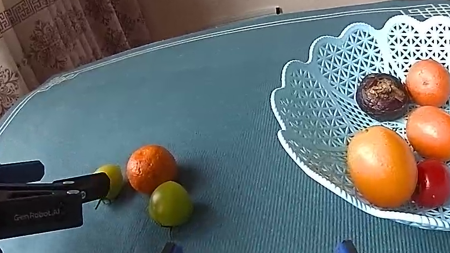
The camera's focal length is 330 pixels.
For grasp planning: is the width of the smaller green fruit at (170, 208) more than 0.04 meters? no
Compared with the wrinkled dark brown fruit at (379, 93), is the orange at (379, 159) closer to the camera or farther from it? closer
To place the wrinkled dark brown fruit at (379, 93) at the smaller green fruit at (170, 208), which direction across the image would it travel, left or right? left
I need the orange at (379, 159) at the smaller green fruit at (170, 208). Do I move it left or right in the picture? left
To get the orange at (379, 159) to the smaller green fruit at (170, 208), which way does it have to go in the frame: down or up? down
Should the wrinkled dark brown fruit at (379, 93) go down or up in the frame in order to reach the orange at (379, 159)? down
